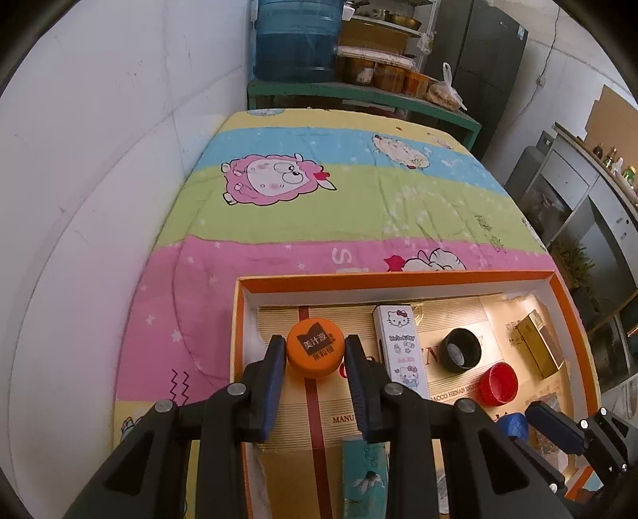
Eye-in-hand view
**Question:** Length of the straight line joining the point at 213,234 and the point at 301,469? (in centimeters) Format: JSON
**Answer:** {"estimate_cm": 18.0}

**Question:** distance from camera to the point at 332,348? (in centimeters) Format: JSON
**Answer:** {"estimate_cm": 12.1}

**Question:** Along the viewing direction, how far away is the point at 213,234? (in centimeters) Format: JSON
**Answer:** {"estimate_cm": 18.8}

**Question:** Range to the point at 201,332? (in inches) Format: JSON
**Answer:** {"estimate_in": 5.5}

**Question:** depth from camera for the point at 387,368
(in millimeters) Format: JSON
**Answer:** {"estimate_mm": 125}

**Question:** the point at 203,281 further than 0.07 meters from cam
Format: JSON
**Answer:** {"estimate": true}

